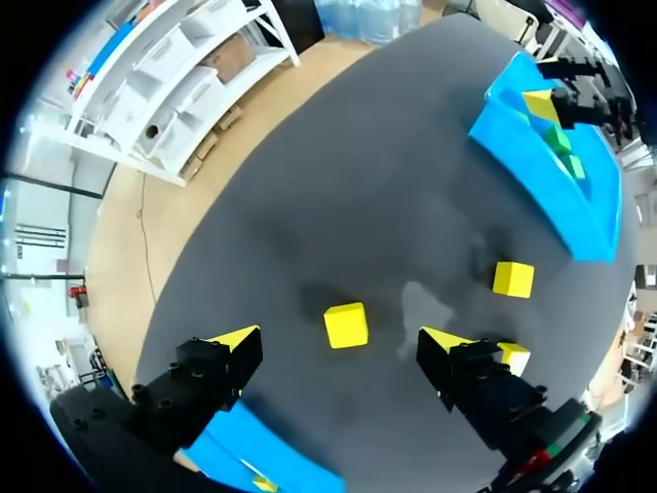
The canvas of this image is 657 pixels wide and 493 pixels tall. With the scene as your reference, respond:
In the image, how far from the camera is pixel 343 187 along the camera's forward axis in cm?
20.5

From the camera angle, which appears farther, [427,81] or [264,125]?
[264,125]

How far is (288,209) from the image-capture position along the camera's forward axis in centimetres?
21.2

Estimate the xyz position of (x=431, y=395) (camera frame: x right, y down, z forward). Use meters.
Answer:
(0.100, 0.156, 0.179)

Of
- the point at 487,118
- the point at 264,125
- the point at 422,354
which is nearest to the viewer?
the point at 422,354

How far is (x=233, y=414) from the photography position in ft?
0.595

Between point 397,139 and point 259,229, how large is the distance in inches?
6.85

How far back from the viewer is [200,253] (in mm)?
229

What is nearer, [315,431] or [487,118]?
[487,118]

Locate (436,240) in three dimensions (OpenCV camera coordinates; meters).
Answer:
(0.092, -0.010, 0.188)

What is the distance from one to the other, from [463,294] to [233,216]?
0.256m

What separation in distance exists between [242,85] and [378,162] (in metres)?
1.323

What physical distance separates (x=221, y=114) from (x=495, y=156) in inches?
54.99

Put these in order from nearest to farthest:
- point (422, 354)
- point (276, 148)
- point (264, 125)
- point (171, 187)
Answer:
point (422, 354) < point (276, 148) < point (264, 125) < point (171, 187)

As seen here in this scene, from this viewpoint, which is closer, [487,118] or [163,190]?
[487,118]

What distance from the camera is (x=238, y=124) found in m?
1.088

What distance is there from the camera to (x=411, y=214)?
0.634 ft

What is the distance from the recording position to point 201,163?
1106 mm

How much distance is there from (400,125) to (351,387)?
0.927 ft

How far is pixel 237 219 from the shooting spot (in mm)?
222

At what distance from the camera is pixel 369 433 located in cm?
18.5

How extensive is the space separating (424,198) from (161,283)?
5.464 feet

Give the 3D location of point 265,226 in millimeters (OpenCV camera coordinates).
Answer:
(-76, -26, 215)
